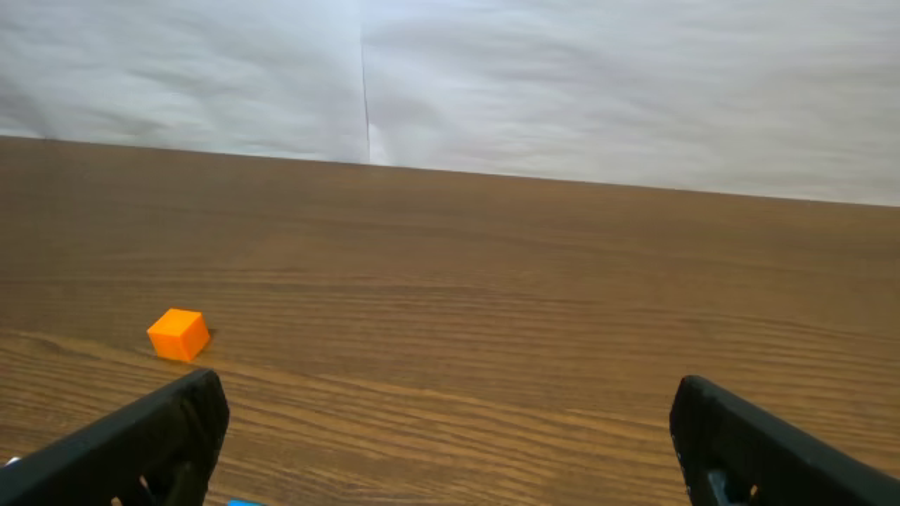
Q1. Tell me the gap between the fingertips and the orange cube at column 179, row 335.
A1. 30.1 cm

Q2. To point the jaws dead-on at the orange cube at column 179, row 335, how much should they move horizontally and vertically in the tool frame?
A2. left 19.7 cm, down 13.1 cm

